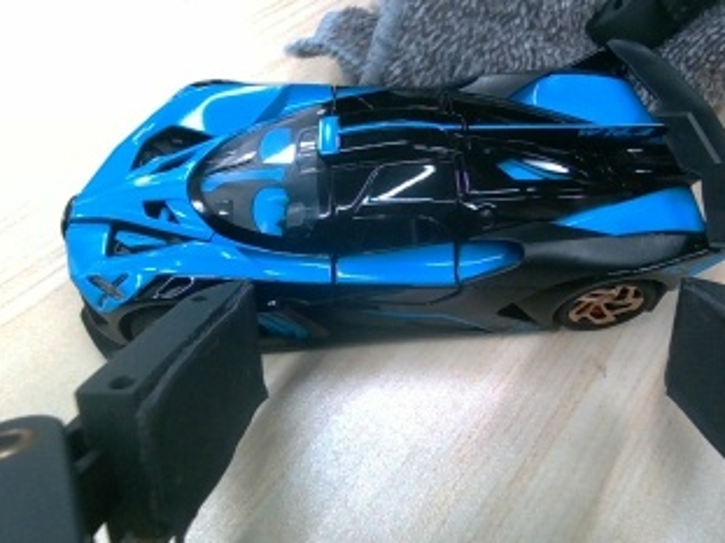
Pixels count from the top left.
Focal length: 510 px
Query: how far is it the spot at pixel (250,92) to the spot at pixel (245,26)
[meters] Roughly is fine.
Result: I get 0.08 meters.
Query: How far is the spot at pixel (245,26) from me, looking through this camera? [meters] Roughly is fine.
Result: Looks like 0.19 meters.
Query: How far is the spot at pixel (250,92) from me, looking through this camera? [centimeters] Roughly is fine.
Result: Approximately 13 centimeters.
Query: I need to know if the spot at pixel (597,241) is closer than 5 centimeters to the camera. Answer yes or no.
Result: No.
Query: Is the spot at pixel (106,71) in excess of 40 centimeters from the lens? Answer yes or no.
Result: No.
